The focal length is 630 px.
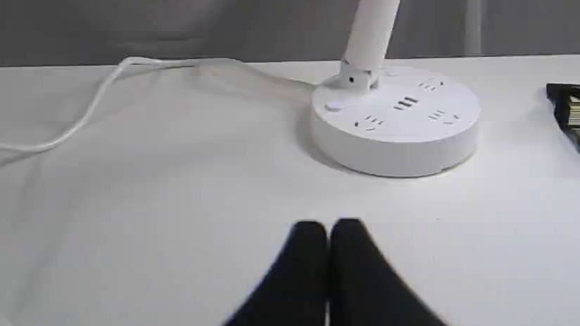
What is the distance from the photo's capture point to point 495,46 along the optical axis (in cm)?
131.7

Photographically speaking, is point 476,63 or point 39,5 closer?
point 476,63

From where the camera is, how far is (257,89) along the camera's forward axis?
2.073 feet

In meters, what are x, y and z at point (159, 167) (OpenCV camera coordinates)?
(-0.105, 0.003, 0.518)

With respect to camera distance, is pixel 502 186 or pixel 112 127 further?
pixel 112 127

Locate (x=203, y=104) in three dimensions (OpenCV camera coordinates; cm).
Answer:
(-8.2, -5.6, 60.9)

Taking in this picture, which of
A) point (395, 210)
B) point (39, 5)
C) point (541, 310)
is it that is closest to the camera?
point (541, 310)

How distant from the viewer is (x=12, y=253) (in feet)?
1.425

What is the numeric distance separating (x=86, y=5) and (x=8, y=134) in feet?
2.957

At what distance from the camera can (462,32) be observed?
1313 mm

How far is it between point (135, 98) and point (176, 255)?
0.247 m

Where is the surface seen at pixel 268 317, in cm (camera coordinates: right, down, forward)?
(-0.3, 1.9, 8.3)

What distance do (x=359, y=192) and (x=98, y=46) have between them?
1117 millimetres

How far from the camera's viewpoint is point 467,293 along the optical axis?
38.5 centimetres

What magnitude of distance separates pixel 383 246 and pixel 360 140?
0.099 metres

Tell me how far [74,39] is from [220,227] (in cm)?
112.4

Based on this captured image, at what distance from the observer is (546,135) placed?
0.536 meters

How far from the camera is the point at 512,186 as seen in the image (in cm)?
47.6

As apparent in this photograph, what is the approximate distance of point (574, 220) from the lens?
0.438 metres

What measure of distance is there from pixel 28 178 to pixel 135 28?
0.971m

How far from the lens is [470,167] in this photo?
50.2 cm

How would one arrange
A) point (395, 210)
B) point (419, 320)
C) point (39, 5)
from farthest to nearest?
point (39, 5) > point (395, 210) > point (419, 320)

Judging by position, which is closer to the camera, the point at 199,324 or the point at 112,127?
the point at 199,324
